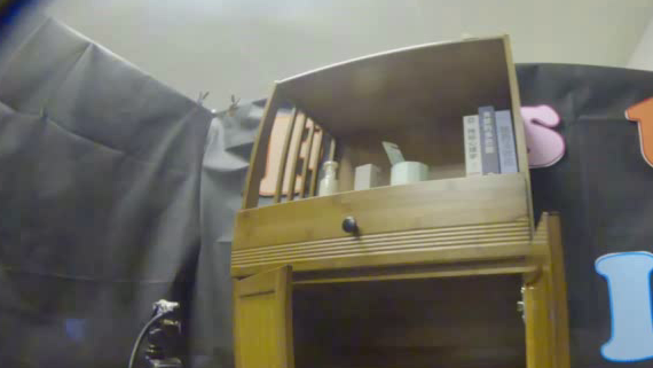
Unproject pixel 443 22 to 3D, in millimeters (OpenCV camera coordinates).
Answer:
(579, -1179, 2043)

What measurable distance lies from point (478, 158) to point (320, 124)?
56.5cm

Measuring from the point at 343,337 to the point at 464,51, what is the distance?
0.89m

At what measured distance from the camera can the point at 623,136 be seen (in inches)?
31.47

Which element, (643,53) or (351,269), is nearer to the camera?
(351,269)

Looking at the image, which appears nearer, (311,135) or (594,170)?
(594,170)

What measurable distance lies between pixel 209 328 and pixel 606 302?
112.3 cm

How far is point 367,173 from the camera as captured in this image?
97.5 centimetres

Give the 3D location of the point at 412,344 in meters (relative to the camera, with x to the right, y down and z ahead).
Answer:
(0.200, 0.453, 0.820)

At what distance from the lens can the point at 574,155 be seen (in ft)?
2.82

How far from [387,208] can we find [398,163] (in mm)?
233

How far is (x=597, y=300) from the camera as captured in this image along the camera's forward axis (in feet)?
2.10

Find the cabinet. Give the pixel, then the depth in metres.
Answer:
(388,216), 0.585 metres

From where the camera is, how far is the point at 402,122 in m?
1.09

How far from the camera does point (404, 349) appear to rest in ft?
2.71

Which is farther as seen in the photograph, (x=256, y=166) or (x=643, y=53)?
(x=643, y=53)

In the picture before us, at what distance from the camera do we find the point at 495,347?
709 mm

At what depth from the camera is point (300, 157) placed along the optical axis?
3.761 feet
